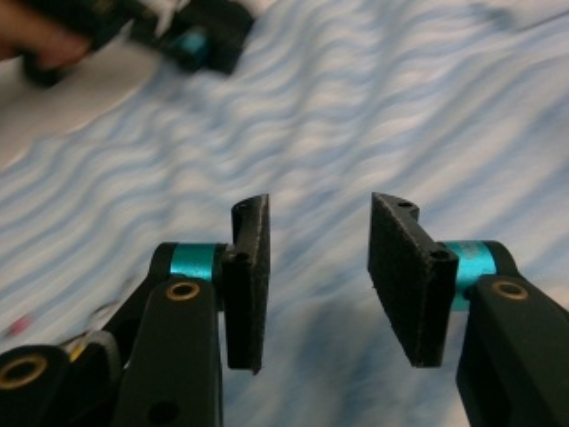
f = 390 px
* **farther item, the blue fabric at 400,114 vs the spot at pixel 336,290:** the blue fabric at 400,114
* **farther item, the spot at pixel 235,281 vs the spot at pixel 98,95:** the spot at pixel 98,95
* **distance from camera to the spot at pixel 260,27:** 23.7 centimeters
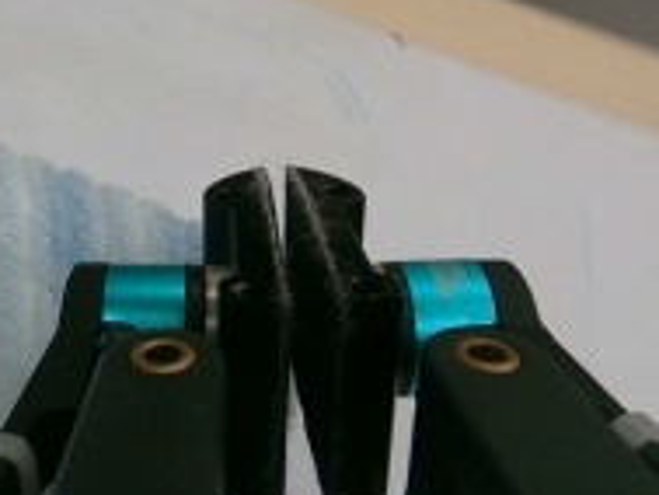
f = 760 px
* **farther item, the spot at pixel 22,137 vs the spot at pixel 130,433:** the spot at pixel 22,137
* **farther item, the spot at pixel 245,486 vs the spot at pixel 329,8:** the spot at pixel 329,8
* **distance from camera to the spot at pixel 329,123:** 24.5 centimeters
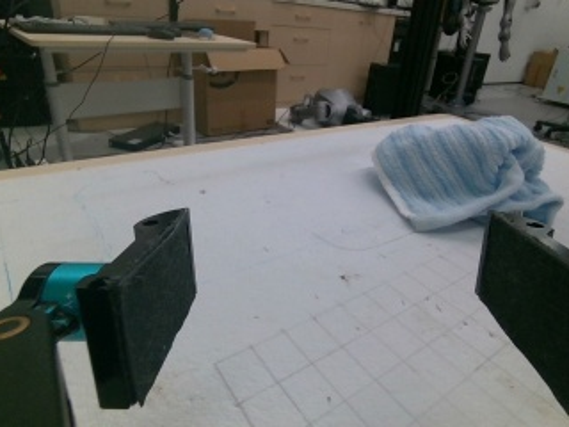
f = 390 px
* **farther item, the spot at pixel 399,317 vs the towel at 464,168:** the towel at 464,168
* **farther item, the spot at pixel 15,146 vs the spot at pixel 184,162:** the spot at pixel 15,146
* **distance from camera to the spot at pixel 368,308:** 21.9 centimeters
